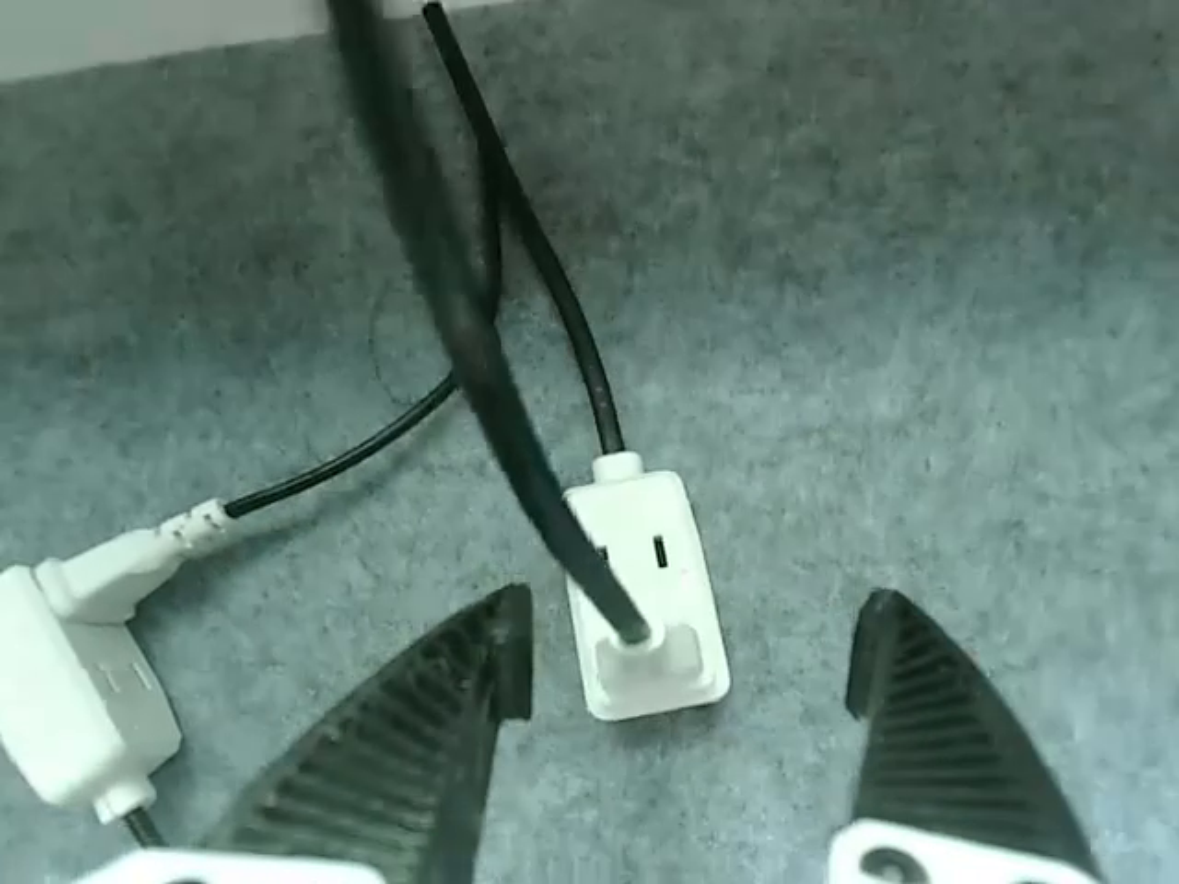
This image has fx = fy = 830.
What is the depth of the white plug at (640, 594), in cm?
17.4
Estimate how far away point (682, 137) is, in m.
0.232
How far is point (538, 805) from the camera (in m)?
0.191
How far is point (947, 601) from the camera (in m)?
0.193
